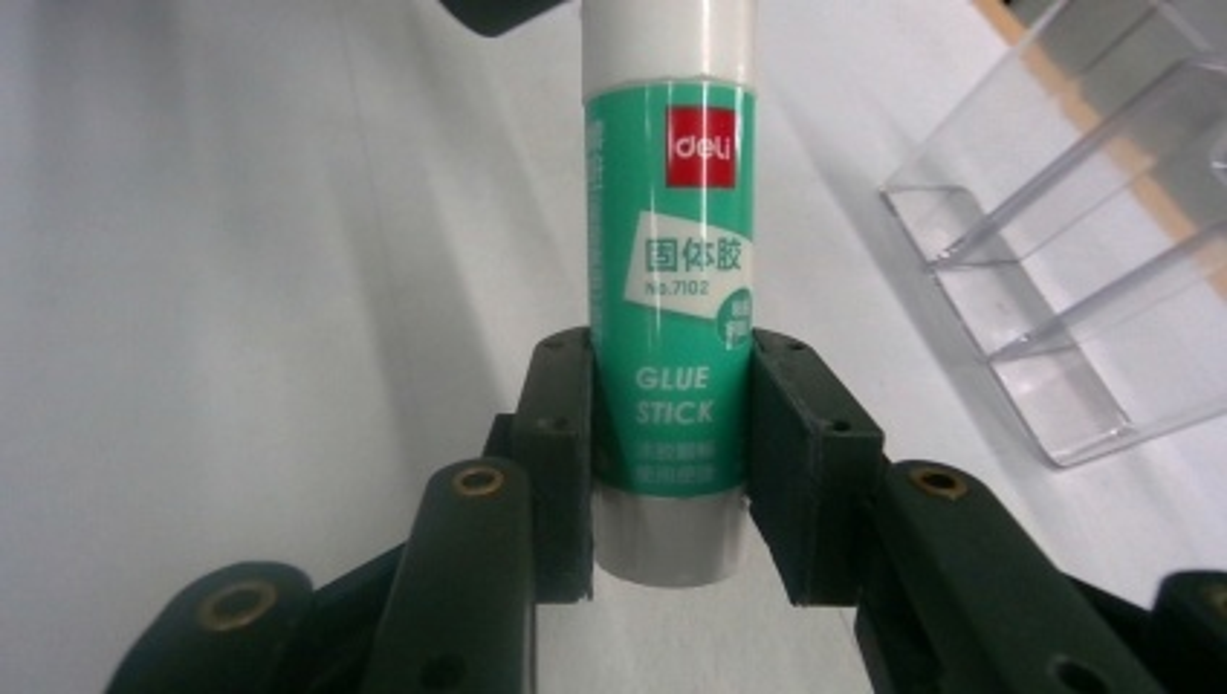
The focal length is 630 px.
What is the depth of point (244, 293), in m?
0.153
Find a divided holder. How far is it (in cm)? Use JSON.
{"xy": [1057, 195], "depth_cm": 20.0}
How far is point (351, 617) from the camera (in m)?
0.063
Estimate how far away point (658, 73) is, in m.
0.083
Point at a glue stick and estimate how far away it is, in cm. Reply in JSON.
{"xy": [667, 50], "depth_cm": 8.3}
